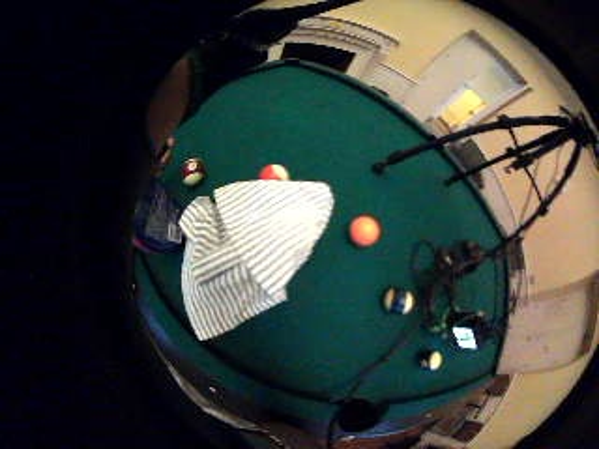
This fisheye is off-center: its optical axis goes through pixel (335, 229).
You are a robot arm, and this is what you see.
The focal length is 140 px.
1. How far back from the lens is the spot at pixel (427, 169)?
21.4 inches
2. For the log: distance between the spot at pixel (427, 169) and the spot at pixel (422, 274)?
19.3 inches
3. Farther one, the spot at pixel (422, 274) or the spot at pixel (405, 296)?
the spot at pixel (422, 274)
4. Compute the depth of the spot at pixel (253, 158) in camera coordinates.
11.2 inches
5. Please determine whether the spot at pixel (264, 146) is closer to the camera than the spot at pixel (292, 339). Answer yes or no.
no
